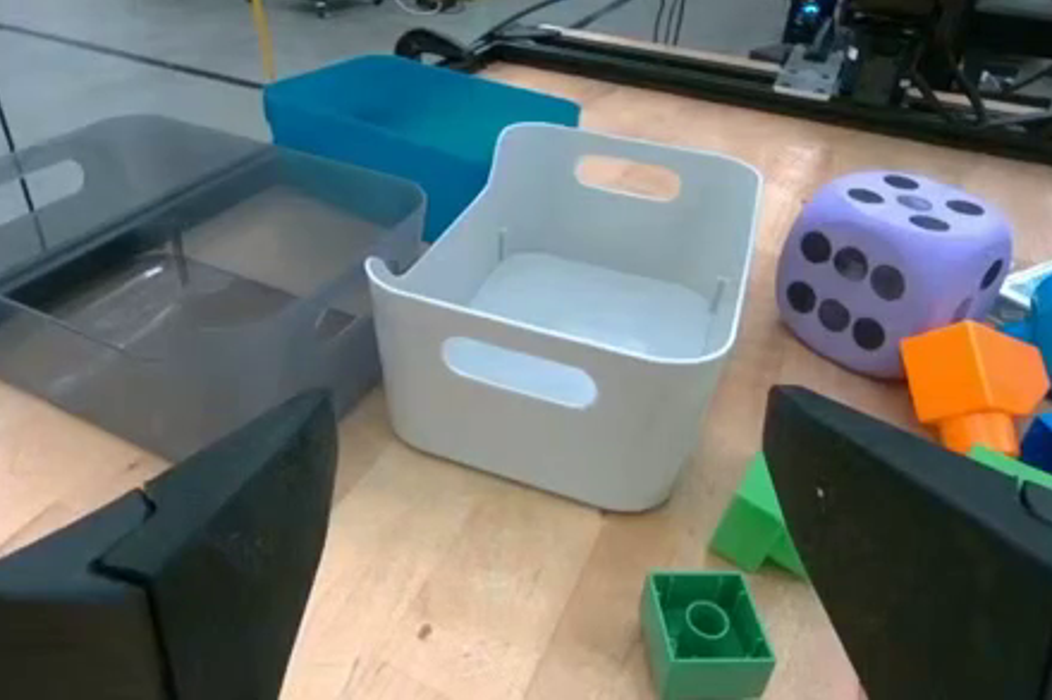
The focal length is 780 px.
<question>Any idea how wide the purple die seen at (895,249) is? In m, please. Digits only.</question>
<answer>0.094</answer>
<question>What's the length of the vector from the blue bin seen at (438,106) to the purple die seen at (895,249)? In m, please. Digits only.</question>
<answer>0.330</answer>
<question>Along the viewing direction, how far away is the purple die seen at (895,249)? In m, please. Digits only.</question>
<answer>0.342</answer>
